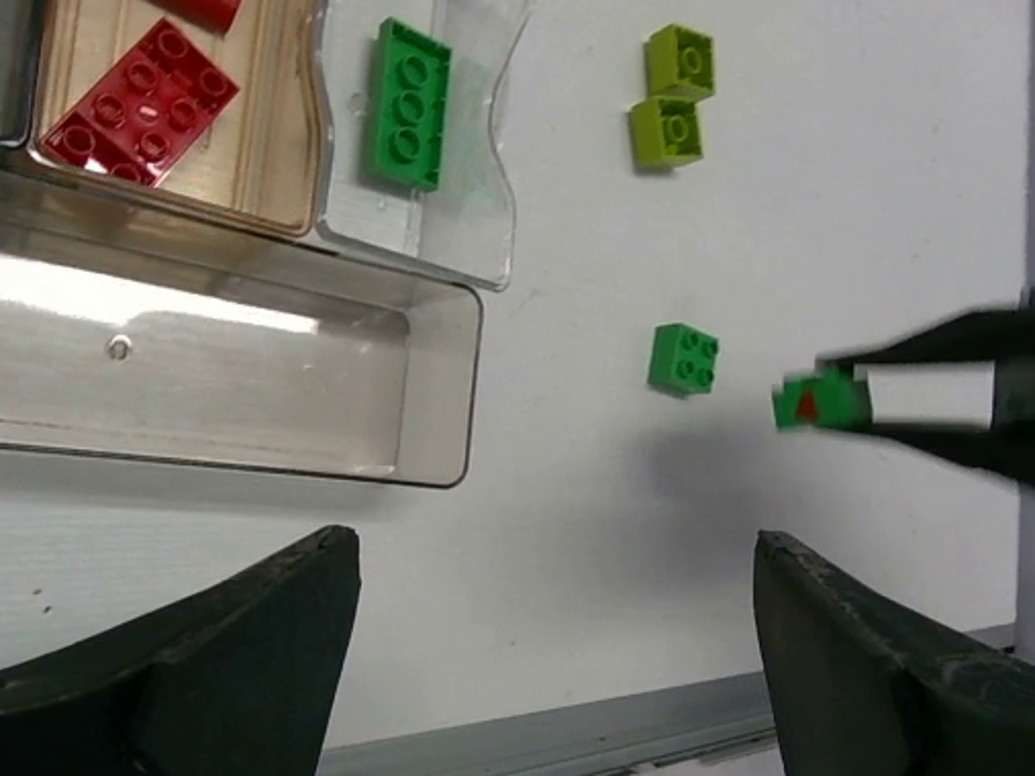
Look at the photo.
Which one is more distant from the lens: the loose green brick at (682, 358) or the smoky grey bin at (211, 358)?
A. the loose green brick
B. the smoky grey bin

A

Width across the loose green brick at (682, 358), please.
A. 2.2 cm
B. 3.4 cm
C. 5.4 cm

B

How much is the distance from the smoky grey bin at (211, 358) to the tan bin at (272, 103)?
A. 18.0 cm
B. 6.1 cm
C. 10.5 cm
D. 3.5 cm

C

